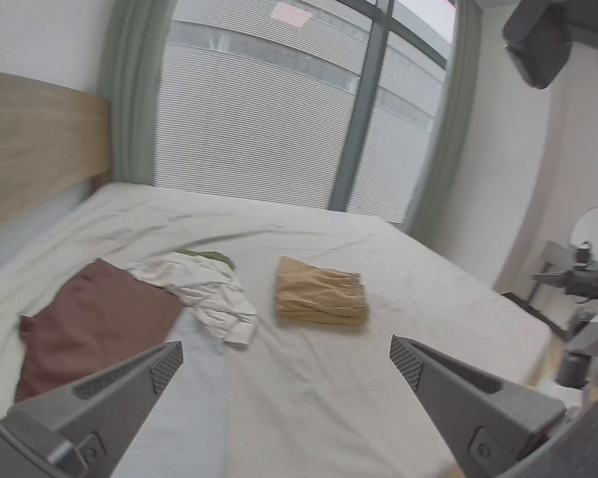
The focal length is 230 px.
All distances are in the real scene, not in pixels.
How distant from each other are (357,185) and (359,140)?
35.4 cm

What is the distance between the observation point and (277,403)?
12.49 inches

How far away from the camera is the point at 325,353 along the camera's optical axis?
446 mm

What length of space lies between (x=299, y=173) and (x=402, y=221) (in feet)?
3.49

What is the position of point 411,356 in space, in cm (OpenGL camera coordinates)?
(4.5, -4.7, -7.9)

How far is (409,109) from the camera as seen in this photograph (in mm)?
1610

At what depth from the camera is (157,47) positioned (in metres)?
0.80

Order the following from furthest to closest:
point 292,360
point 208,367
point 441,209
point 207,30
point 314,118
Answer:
point 441,209
point 314,118
point 207,30
point 292,360
point 208,367

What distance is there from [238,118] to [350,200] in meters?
1.03

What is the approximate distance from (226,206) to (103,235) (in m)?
0.65

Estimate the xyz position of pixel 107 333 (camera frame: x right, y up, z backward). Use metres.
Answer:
(-0.297, -0.153, -0.264)

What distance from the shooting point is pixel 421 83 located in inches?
61.08

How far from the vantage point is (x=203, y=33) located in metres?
0.96

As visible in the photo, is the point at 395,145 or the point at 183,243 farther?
the point at 395,145

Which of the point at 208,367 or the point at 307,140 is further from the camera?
the point at 307,140

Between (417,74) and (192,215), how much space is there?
205.2 cm

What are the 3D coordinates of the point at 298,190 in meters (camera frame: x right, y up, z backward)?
(0.001, 0.362, -1.652)

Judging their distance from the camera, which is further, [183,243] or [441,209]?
[441,209]

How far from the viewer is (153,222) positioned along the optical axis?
738 millimetres

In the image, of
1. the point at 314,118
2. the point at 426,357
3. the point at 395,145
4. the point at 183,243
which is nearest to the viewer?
the point at 426,357

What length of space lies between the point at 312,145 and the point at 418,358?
5.402ft

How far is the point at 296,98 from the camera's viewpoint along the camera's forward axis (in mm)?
1357

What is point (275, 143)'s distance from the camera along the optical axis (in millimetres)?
1444
